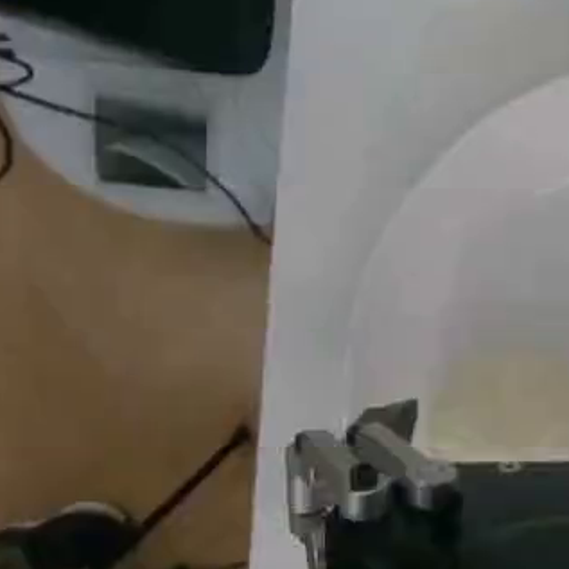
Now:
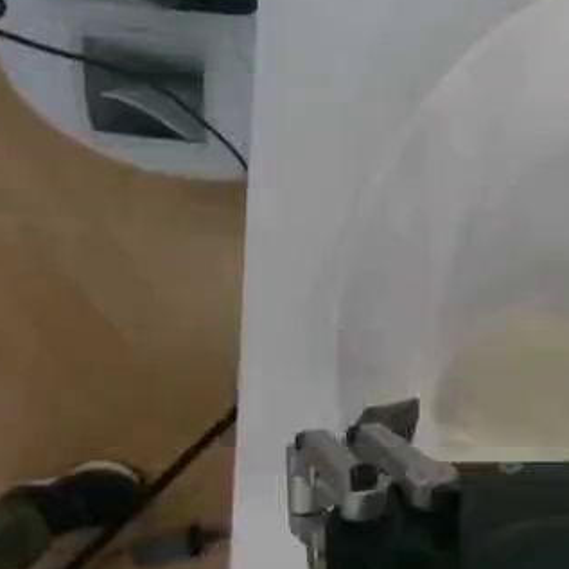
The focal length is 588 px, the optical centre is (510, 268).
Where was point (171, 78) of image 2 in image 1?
[176, 132]
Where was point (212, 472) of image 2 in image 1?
[200, 516]
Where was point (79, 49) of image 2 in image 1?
[93, 109]
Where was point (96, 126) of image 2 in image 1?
[102, 177]
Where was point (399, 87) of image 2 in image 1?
[397, 164]
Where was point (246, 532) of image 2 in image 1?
[263, 537]
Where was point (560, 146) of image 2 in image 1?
[526, 212]
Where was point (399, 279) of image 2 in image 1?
[397, 319]
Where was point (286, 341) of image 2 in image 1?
[301, 372]
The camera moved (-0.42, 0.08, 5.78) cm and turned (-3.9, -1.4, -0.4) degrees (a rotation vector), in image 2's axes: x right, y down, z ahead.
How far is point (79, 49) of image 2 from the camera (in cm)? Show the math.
Same point in image 1: (93, 109)
Lens distortion: too large to triangulate
Depth ≈ 75.3 cm
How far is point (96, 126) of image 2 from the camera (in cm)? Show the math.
Same point in image 1: (102, 177)
Lens distortion: too large to triangulate
Depth ≈ 77.6 cm
